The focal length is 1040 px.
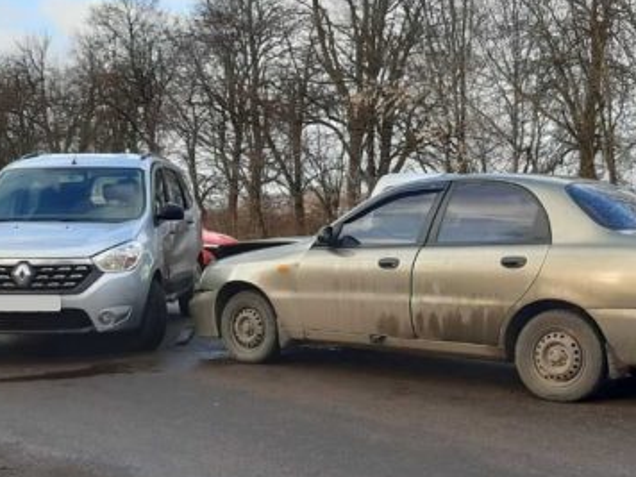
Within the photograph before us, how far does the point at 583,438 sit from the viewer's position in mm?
6287

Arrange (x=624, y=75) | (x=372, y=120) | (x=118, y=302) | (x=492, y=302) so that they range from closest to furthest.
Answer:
(x=492, y=302) < (x=118, y=302) < (x=624, y=75) < (x=372, y=120)

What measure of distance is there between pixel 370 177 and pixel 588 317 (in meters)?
29.4

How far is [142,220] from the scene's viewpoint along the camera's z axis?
9852mm

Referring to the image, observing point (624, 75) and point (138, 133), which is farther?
point (138, 133)

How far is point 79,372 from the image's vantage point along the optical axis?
8.66m

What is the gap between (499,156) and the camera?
88.2ft

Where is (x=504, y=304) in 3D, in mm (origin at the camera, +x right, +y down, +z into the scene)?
(1348, 478, 7466)

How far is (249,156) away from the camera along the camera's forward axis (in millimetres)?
44134

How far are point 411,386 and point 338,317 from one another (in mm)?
850

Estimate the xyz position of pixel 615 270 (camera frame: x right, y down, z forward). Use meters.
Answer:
(2.02, 0.22, 7.03)

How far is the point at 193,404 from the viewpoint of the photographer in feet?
24.2

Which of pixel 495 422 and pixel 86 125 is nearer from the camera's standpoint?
pixel 495 422

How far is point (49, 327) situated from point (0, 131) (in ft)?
172

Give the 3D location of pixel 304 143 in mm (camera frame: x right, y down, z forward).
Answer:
(-523, -3706, 41068)

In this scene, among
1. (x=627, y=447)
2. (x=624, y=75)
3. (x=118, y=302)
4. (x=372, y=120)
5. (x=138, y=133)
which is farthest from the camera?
(x=138, y=133)

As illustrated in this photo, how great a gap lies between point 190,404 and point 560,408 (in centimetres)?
260

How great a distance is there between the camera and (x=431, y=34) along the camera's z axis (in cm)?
2899

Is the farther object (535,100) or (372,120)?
(372,120)

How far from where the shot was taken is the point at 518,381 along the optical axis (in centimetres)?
820

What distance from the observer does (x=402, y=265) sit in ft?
26.2

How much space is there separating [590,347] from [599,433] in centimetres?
92

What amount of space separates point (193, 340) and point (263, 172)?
3334 cm
